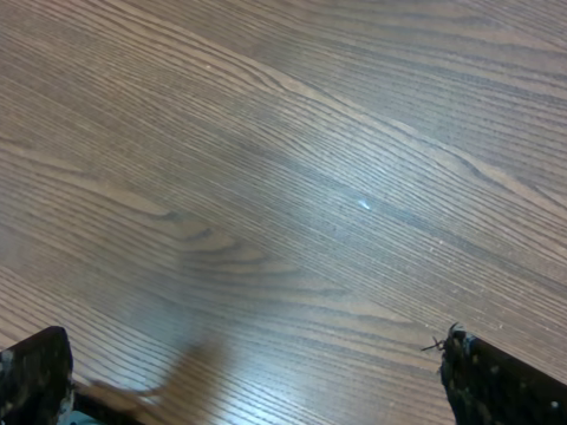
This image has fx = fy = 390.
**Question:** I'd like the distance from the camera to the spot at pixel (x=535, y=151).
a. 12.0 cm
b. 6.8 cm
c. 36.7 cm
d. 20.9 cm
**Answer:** c

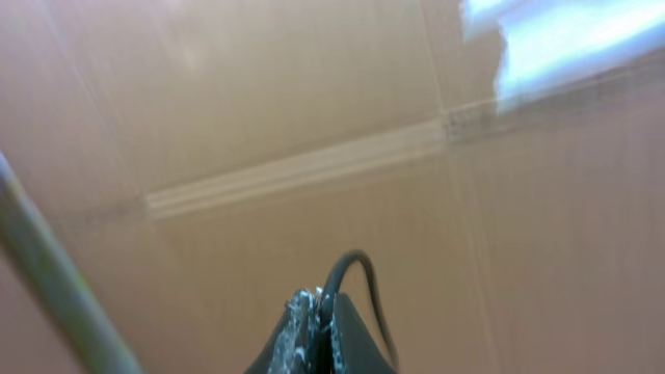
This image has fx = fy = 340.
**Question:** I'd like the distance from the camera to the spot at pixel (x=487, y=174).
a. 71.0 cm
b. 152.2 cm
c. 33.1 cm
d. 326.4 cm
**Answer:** c

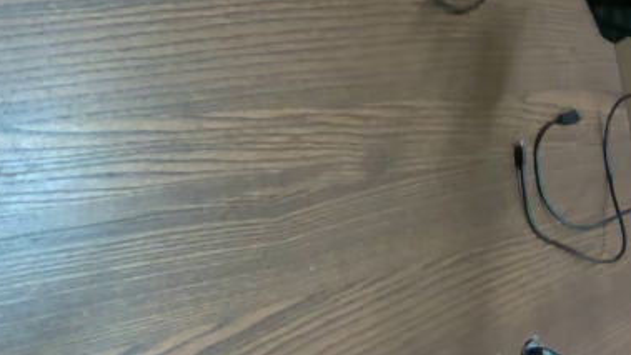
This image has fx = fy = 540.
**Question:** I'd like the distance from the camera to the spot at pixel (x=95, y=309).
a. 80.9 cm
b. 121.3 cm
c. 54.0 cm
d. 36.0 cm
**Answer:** d

